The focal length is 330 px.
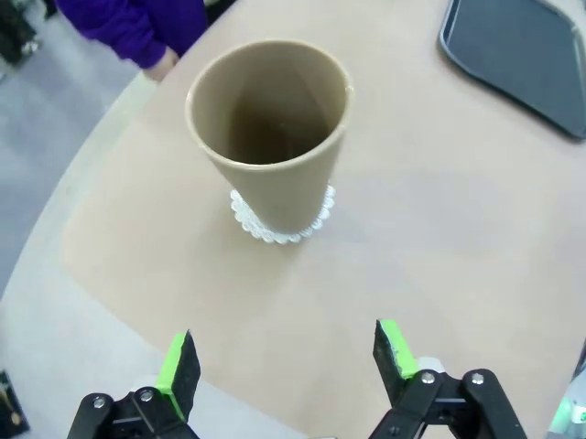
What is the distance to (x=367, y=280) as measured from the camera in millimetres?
280

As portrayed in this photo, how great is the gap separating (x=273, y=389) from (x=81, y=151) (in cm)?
152.4

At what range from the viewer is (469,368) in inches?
9.90

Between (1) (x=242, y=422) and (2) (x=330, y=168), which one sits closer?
(2) (x=330, y=168)

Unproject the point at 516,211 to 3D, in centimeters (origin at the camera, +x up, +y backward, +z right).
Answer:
(1.6, -29.0, 24.0)

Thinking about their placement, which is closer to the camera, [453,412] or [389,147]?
[453,412]

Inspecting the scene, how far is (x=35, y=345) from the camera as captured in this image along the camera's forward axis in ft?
3.563

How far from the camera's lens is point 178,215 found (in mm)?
305

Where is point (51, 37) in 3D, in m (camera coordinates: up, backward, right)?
(1.290, -1.587, -1.606)

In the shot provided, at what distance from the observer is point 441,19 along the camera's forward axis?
37.8cm

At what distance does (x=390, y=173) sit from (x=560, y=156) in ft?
0.799

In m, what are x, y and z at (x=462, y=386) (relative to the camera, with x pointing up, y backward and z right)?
(-0.051, -0.088, 0.057)

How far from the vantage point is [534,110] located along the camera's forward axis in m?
0.316

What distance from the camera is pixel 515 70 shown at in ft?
1.127

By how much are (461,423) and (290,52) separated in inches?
7.61

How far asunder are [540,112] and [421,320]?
0.303 m

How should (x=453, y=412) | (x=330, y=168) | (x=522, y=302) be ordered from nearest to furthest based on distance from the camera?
1. (x=453, y=412)
2. (x=330, y=168)
3. (x=522, y=302)

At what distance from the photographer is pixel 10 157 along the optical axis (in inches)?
52.85

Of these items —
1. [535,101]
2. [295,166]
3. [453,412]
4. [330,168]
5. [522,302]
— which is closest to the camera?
[453,412]

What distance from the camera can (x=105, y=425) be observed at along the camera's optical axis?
7.4 centimetres

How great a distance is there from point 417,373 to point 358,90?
0.315 metres

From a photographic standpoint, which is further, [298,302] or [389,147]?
[389,147]

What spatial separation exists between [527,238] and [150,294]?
0.378 m
